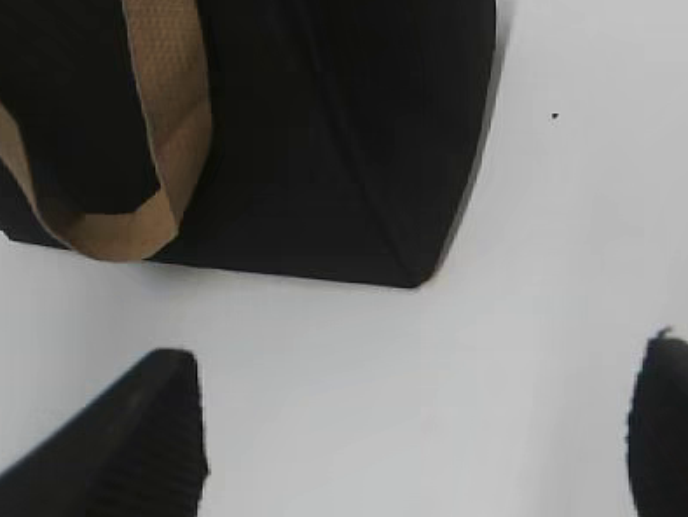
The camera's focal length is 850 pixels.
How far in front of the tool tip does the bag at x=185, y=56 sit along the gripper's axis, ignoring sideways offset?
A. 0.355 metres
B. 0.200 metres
B.

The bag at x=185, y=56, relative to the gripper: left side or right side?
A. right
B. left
B.

